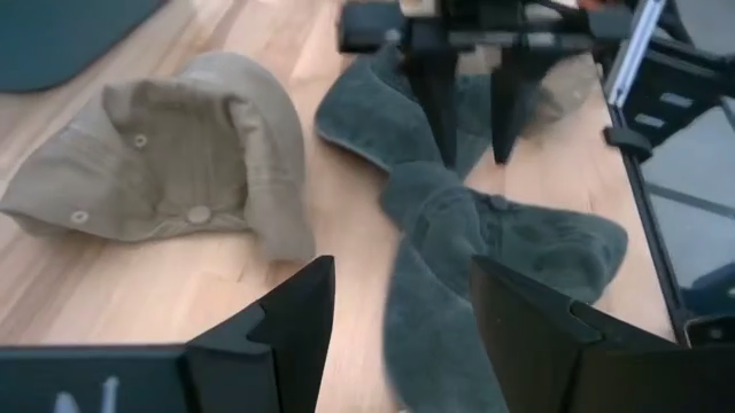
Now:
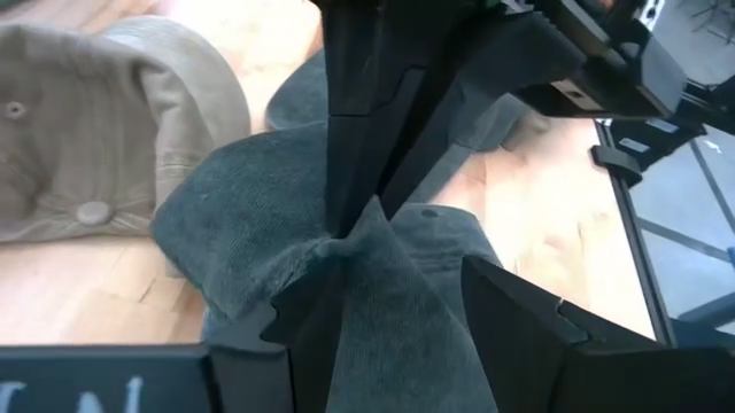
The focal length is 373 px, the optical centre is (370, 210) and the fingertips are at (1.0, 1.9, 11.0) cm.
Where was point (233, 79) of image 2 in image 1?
[286, 97]
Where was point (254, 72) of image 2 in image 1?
[299, 87]
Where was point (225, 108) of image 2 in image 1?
[284, 123]
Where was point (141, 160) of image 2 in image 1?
[226, 171]
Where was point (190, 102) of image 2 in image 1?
[265, 124]
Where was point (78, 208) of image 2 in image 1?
[189, 211]
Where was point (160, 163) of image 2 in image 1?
[250, 174]
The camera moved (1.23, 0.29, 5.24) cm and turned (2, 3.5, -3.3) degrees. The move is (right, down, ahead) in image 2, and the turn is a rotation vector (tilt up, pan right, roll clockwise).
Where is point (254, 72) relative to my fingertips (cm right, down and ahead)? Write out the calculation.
Match in image 1: (299, 87)
Lens distortion: small
Corrected for the turn = (299, 87) rotated by (-2, -3.5, 3.3) degrees = (283, 95)
Parallax in x = 283 − 254 = 29 px
Pixels from centre = 283 − 370 = -87 px
Depth = (focal length × move right − pixels from centre × move ahead) ÷ parallax = (373 × 1.23 − (-87) × 5.24) ÷ 29 = (458.79 − (-455.88)) ÷ 29 = 914.67 ÷ 29 = 31.5 cm
Right of the camera = (x − centre x) × depth ÷ focal length = (254 − 370) × 31.5 ÷ 373 = -9.8 cm
Down from the camera = (y − centre y) × depth ÷ focal length = (72 − 210) × 31.5 ÷ 373 = -11.7 cm
From the fingertips = (right, down, depth) − fingertips = (-9.8, -11.7, 31.5) − (1.0, 1.9, 11.0) = (-10.8, -13.6, 20.5) cm
Between the fingers? no
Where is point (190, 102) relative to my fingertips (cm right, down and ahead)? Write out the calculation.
Match in image 1: (265, 124)
Lens distortion: small
Corrected for the turn = (265, 124) rotated by (-2, -3.5, 3.3) degrees = (246, 130)
Parallax in x = 246 − 190 = 56 px
Pixels from centre = 246 − 370 = -124 px
Depth = (focal length × move right − pixels from centre × move ahead) ÷ parallax = (373 × 1.23 − (-124) × 5.24) ÷ 56 = (458.79 − (-649.76)) ÷ 56 = 1108.55 ÷ 56 = 19.8 cm
Right of the camera ≈ -9.7 cm
Down from the camera ≈ -5.8 cm
From the fingertips = (right, down, depth) − fingertips = (-9.7, -5.8, 19.8) − (1.0, 1.9, 11.0) = (-10.7, -7.7, 8.8) cm
Between the fingers? no
